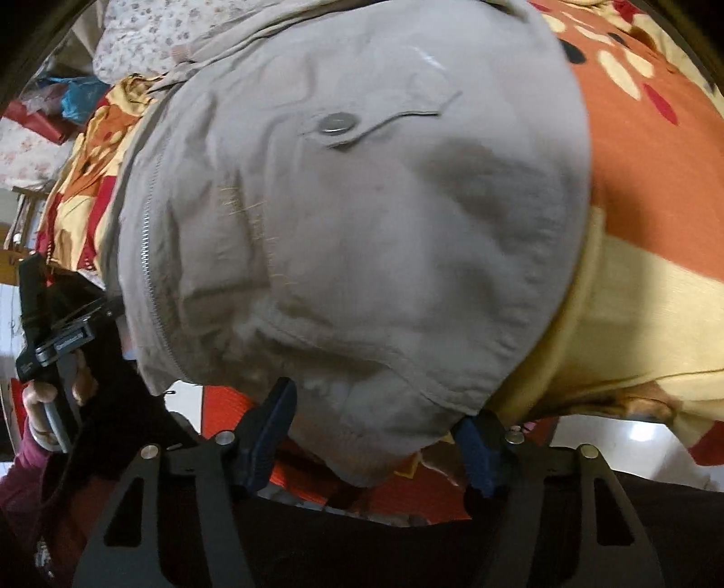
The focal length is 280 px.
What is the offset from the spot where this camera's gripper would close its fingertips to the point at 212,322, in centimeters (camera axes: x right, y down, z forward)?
(-8.6, -3.0, 0.8)

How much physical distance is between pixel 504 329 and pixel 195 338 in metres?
0.159

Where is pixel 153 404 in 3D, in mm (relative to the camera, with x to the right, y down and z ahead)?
(-275, 122, 265)

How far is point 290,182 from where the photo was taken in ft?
0.328

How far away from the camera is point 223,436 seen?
0.074 metres

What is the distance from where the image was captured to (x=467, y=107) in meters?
0.075

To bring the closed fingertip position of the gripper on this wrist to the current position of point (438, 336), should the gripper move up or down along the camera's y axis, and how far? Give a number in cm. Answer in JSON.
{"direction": "up", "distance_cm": 2.7}

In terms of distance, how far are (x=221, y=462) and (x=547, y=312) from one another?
11.0 cm

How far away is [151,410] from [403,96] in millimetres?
393

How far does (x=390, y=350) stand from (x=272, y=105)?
12.8cm

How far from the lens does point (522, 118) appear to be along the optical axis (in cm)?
6.7

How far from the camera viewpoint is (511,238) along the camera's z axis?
76mm

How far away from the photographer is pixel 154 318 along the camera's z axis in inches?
5.23

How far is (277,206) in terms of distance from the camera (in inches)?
4.13

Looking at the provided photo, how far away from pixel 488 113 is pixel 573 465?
0.386 ft

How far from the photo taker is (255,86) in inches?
4.29

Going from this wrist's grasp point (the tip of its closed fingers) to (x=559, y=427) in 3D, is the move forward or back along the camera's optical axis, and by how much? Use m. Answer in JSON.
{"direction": "forward", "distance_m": 0.235}

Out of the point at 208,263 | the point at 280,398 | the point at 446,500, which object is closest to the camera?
the point at 280,398

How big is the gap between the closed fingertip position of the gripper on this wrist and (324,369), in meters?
0.023

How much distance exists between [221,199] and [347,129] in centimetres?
6.7

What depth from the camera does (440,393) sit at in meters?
0.094

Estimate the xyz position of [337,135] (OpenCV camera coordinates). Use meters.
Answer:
(-0.011, -0.066, 0.089)

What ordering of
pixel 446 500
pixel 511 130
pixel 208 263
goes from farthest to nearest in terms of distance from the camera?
pixel 446 500, pixel 208 263, pixel 511 130

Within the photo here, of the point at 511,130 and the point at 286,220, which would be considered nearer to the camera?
the point at 511,130

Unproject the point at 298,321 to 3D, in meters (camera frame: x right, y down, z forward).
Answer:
(-0.029, 0.005, 0.118)

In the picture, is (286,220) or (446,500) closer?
(286,220)

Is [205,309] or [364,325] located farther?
[205,309]
